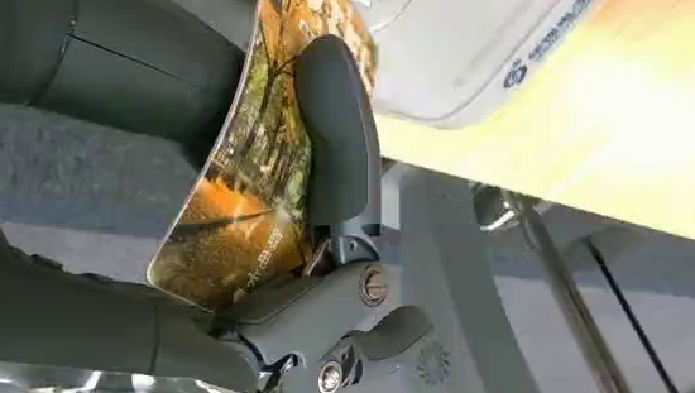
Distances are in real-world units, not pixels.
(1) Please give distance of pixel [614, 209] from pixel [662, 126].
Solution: around 6.8 cm
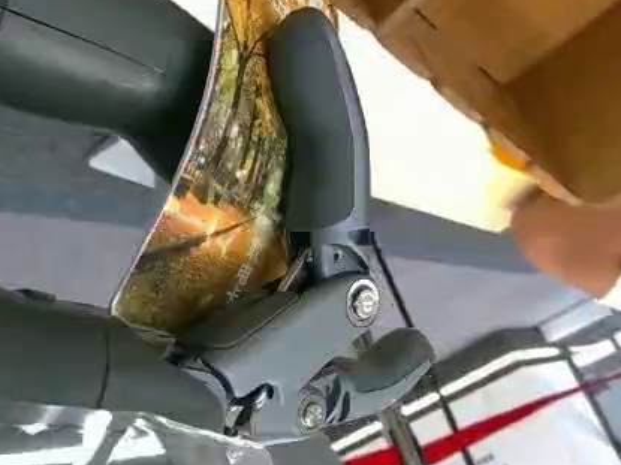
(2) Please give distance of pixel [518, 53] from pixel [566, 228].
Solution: around 36.6 cm
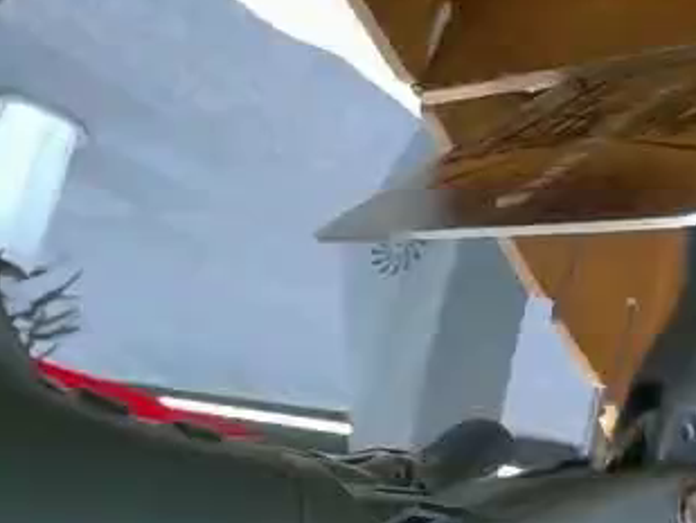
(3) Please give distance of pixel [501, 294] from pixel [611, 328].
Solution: around 118.3 cm
